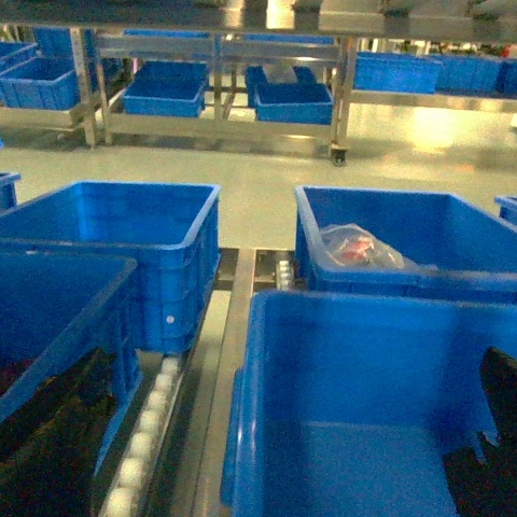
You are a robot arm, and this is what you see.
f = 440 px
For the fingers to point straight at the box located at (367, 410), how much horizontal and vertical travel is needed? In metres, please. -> right: 0.112, down: 0.309
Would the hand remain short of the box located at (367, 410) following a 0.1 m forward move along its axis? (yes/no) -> yes
